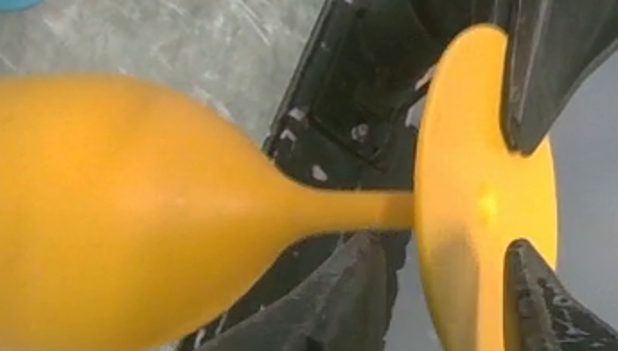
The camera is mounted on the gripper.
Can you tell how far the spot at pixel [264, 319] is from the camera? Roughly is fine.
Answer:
Approximately 103 mm
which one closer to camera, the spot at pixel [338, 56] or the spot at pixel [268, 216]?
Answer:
The spot at pixel [268, 216]
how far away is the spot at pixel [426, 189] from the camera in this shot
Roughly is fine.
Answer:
Approximately 148 mm
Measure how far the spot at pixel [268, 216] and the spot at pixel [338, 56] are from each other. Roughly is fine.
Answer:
Approximately 389 mm
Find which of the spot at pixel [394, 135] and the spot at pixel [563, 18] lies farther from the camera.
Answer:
The spot at pixel [394, 135]
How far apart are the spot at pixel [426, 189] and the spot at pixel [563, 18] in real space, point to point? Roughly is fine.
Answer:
Approximately 54 mm
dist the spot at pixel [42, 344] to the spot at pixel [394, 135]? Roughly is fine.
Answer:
Approximately 407 mm
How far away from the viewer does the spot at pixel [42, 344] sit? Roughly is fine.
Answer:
Approximately 163 mm
